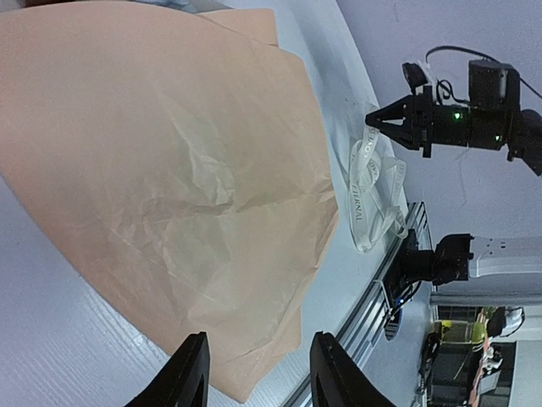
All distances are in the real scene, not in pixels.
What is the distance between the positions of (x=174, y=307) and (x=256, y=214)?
92mm

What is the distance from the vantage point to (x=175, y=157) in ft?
0.57

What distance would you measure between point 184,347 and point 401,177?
626mm

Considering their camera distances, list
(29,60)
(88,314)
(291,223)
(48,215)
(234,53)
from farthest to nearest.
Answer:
(291,223) → (234,53) → (88,314) → (48,215) → (29,60)

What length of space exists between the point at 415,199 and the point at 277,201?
0.55m

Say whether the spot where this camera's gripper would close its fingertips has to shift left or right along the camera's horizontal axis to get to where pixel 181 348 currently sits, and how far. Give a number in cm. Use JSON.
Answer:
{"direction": "left", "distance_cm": 2.6}

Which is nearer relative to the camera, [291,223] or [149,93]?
[149,93]

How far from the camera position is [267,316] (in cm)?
23.9

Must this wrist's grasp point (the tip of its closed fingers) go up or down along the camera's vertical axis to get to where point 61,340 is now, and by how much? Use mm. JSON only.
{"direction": "down", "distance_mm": 48}

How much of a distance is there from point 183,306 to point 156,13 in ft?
0.64

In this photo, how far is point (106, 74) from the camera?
141mm

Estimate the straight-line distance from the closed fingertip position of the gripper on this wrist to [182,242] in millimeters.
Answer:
109

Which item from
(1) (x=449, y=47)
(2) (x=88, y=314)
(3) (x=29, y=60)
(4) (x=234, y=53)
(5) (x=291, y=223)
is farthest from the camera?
(1) (x=449, y=47)

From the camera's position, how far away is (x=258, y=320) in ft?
0.77

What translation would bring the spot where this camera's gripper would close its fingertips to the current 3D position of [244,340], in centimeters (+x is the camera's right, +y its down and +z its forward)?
(-1.7, 6.9, 13.2)

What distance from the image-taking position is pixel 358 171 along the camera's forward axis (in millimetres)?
466

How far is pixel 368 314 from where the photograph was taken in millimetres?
429

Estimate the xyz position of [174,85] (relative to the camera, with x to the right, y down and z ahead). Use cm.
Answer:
(-5.6, -7.1, 16.5)

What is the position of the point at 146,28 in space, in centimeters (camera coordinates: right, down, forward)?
(-7.0, -10.2, 14.4)

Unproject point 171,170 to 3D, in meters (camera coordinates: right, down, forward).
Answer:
(-0.058, -0.018, 0.175)

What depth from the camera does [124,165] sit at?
0.527 feet

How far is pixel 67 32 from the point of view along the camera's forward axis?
0.12 m

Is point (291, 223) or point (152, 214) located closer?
point (152, 214)

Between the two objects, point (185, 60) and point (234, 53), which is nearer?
point (185, 60)

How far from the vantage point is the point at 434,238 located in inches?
26.08

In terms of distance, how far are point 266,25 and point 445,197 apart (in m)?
0.58

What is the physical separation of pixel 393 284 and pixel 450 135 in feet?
0.96
